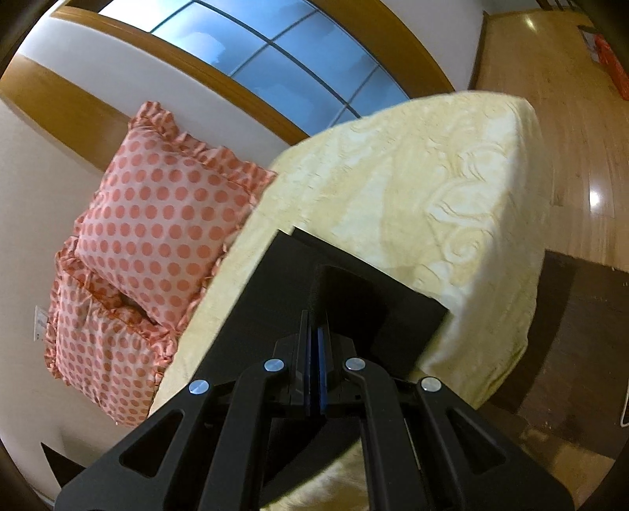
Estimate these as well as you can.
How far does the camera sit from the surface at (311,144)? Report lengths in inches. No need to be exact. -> 15 inches
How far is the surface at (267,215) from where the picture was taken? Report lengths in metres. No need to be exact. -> 0.36 metres
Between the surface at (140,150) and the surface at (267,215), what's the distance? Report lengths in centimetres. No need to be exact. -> 35 centimetres
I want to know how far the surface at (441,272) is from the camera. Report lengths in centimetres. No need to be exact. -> 11 centimetres
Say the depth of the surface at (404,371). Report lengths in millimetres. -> 99 millimetres
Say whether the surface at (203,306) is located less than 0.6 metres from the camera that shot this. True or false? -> true
